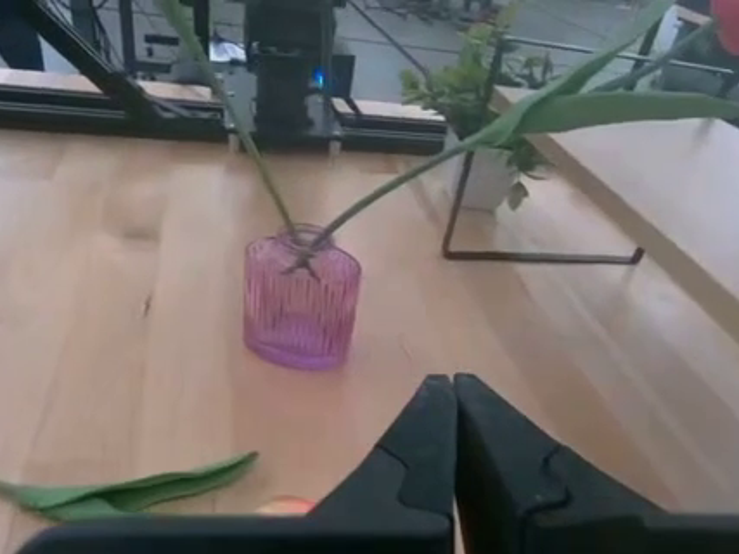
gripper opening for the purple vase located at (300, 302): 6.6 centimeters
